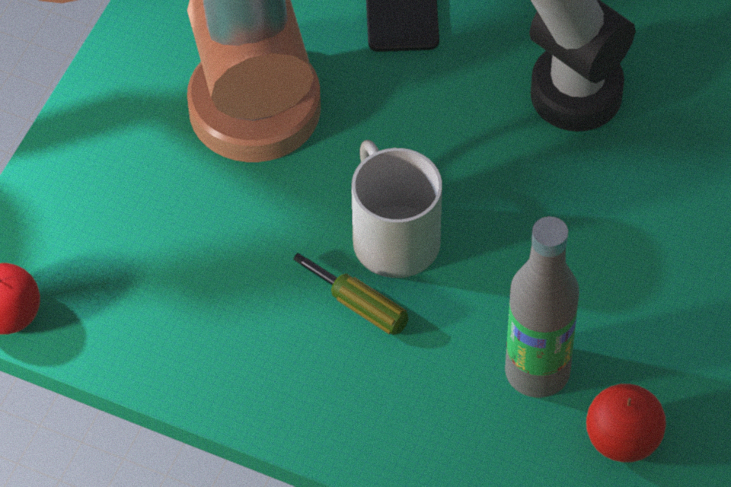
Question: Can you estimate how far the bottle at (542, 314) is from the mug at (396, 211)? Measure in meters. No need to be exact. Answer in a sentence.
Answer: It's about 0.3 meters.

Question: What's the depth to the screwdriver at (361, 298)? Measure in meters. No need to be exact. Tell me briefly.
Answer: Maybe 2.4 meters.

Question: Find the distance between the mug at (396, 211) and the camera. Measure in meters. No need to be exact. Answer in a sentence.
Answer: The camera is 2.5 meters from the mug at (396, 211).

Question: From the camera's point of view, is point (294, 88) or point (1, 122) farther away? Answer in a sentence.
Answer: Point (1, 122) is further away.

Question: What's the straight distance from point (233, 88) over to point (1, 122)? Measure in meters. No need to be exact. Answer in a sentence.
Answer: I'd say 1.1 meters.

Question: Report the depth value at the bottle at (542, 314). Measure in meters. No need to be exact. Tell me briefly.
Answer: Looks like 2.3 meters.

